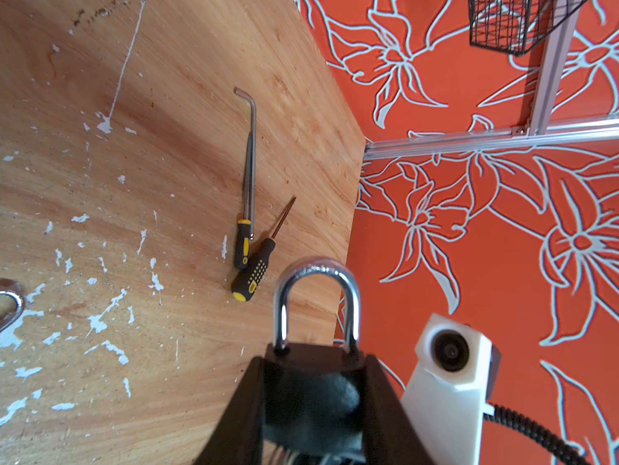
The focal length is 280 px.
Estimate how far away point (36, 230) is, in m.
0.21
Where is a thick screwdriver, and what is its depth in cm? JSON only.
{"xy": [250, 277], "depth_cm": 36.4}
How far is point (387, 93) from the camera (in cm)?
66.3
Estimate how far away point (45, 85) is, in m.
0.21
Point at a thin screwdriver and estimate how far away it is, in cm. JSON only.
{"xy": [244, 223], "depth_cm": 37.5}
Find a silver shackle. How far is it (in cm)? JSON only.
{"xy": [319, 264], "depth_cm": 9.7}
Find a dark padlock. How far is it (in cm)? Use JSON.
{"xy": [314, 382], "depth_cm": 8.2}
